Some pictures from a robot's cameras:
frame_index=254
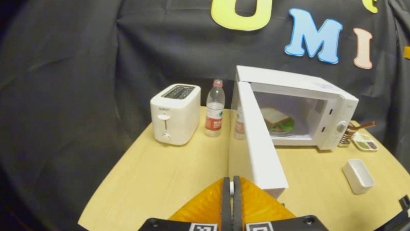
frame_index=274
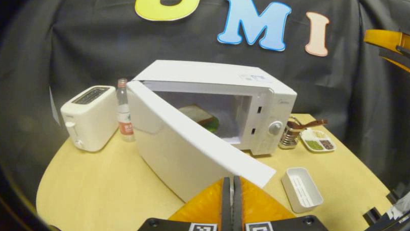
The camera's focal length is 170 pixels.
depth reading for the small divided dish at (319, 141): 60.3 cm
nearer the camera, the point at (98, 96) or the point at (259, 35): the point at (98, 96)
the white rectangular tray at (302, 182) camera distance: 39.4 cm
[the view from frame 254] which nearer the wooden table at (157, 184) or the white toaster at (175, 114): the wooden table
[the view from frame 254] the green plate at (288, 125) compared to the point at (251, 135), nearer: the point at (251, 135)
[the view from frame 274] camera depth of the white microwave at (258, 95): 42.3 cm
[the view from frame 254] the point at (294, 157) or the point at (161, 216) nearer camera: the point at (161, 216)
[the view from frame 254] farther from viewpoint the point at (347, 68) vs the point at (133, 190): the point at (347, 68)
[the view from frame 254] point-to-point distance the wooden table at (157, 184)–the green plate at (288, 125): 54.0 cm
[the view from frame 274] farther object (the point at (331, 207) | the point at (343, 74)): the point at (343, 74)
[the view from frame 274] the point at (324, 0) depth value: 52.4 cm
